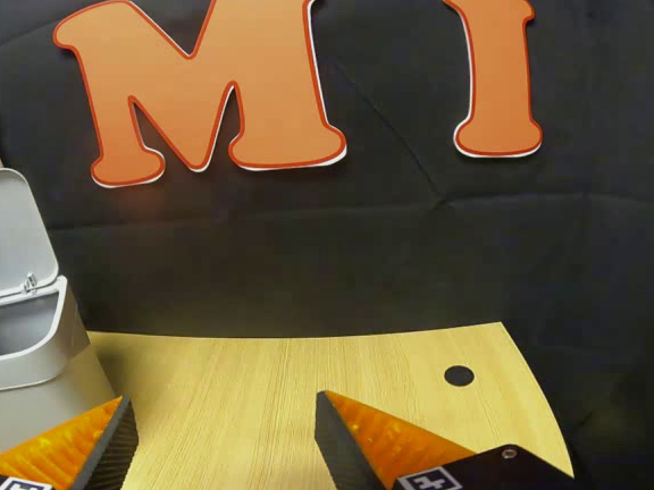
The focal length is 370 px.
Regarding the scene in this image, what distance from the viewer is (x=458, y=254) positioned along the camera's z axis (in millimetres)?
562

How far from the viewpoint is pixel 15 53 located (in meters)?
0.32

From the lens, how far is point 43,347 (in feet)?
0.87

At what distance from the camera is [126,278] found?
54.1cm

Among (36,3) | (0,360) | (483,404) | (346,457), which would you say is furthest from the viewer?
(483,404)

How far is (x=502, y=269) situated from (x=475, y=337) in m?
0.18

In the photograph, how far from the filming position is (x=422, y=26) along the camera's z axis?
381 millimetres

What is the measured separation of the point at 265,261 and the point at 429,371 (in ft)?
1.19

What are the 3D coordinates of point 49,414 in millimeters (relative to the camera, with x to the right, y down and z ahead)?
(-302, 233, 290)

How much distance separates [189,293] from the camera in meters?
0.57

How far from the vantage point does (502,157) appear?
0.48 m

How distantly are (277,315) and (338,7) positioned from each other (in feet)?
1.77

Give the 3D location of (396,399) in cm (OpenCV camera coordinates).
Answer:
(12.8, 27.3, 53.6)

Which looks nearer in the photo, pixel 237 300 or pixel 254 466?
pixel 254 466

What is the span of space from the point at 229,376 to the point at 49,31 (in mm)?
693

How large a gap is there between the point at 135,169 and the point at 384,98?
1.143ft

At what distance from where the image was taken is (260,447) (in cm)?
44.0

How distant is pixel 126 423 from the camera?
0.11 m

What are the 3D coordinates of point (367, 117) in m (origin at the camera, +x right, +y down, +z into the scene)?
(0.060, -0.179, 0.439)

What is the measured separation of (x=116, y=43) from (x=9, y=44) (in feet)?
0.66

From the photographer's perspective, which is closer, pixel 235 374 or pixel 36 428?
pixel 36 428

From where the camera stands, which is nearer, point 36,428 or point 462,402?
point 36,428

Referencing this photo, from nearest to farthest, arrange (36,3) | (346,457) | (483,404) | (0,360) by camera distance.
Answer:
(346,457)
(0,360)
(36,3)
(483,404)
